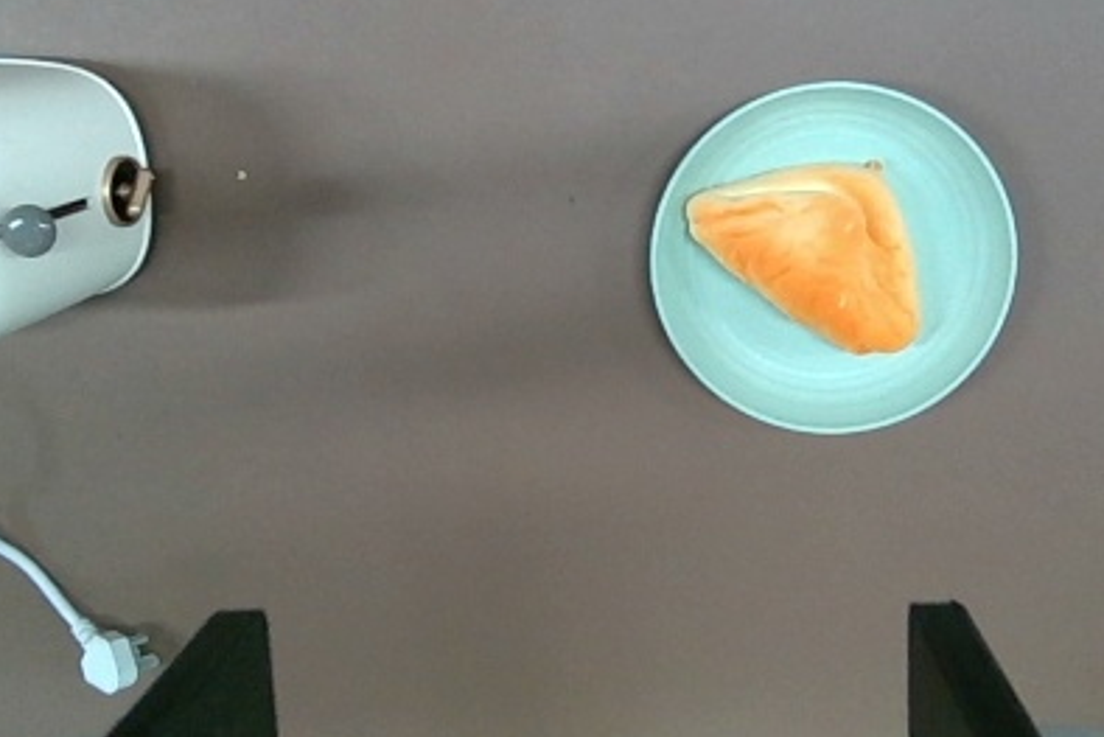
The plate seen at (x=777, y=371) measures 0.200 m across.
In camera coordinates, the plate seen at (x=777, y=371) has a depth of 0.620 m.
